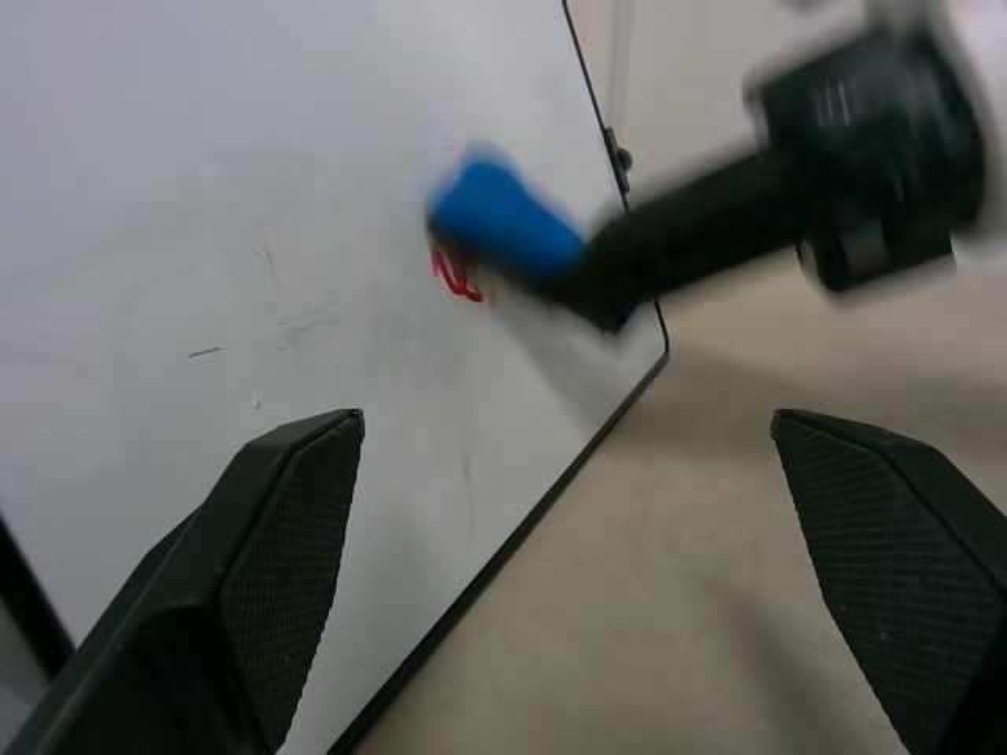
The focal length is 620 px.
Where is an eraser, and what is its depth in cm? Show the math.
Pixel: (501, 216)
Endpoints: (454, 181), (564, 272)
Span in pixels = sqrt((564 - 454)^2 + (272 - 181)^2) = 143 px
Real span ≈ 3.9 cm
Depth = focal length * real span / span in pixels = 620 * 3.9 / 143 = 16.9 cm
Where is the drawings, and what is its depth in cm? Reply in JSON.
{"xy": [455, 276], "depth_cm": 17.9}
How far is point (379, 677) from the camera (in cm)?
13.5
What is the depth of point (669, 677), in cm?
14.5
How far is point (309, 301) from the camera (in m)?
0.134
